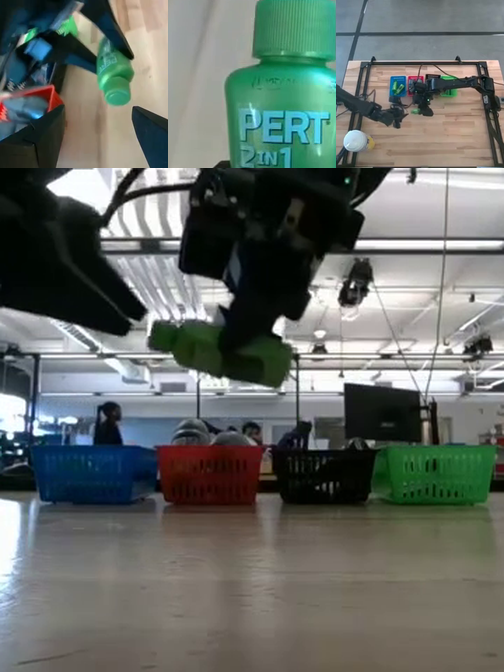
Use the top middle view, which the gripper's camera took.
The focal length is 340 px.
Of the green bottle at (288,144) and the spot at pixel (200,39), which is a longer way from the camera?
spot at pixel (200,39)
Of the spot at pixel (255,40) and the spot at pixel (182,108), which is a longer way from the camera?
spot at pixel (182,108)
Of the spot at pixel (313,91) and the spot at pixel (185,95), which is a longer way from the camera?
spot at pixel (185,95)
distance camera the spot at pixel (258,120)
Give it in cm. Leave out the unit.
8.0
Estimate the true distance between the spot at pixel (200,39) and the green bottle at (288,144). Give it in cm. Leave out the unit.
19.8
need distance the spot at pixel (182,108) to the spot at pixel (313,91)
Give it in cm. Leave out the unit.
19.0
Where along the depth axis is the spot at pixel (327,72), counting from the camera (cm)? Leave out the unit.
8.1
